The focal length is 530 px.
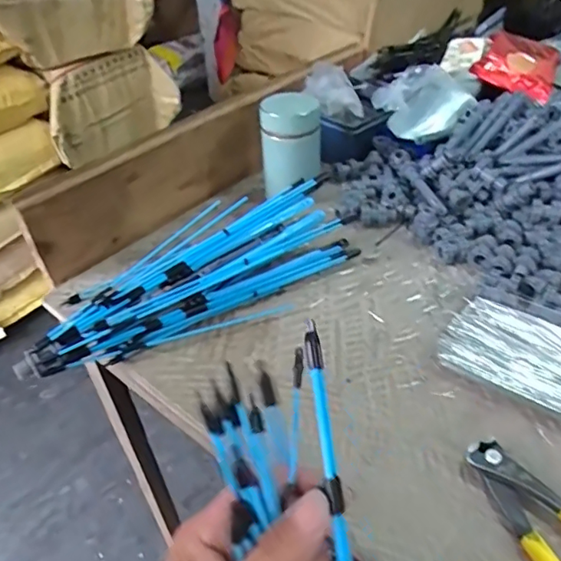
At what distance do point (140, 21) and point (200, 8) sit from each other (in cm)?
103.9

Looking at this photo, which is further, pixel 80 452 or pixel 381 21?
pixel 80 452

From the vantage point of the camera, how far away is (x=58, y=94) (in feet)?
4.577

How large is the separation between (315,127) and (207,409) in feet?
1.331

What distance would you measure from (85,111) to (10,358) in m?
0.720

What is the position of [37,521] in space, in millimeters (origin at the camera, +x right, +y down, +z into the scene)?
(-505, 500, 1104)

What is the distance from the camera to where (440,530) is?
33.3 cm

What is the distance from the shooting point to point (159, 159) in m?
0.545

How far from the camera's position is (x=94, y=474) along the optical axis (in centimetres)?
120.5

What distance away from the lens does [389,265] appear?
0.527m

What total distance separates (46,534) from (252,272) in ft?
3.043

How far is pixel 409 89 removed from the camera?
25.68 inches

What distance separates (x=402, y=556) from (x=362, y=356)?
6.25 inches

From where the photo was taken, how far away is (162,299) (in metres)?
0.457

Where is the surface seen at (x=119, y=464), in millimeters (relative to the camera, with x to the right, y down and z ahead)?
(-369, 421, 1216)

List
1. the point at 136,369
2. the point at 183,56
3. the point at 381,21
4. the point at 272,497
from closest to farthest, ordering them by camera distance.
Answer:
the point at 272,497, the point at 136,369, the point at 381,21, the point at 183,56

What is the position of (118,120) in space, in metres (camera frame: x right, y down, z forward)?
(-0.487, -0.481, 1.593)

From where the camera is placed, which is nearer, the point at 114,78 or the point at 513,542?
the point at 513,542

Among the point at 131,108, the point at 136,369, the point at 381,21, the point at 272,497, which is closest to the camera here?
the point at 272,497

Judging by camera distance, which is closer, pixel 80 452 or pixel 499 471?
pixel 499 471

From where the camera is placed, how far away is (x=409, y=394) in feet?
1.353

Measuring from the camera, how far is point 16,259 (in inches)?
55.41

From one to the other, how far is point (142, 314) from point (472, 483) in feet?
0.935
